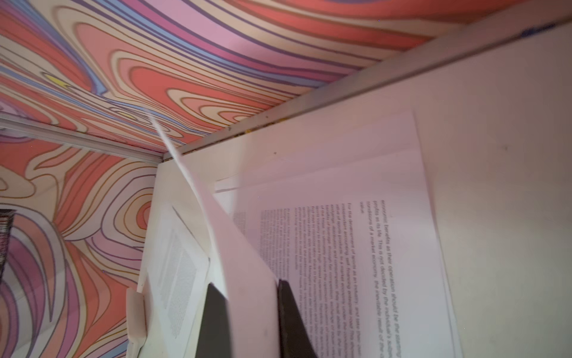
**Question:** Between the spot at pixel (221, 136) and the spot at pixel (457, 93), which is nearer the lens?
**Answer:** The spot at pixel (457, 93).

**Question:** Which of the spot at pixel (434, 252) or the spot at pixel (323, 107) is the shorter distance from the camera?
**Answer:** The spot at pixel (434, 252).

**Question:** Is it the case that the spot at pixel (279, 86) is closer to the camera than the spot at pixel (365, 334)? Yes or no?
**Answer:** No.

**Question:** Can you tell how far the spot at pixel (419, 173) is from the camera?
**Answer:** Approximately 14.3 cm.

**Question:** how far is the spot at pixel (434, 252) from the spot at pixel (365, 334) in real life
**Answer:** Approximately 7.6 cm.

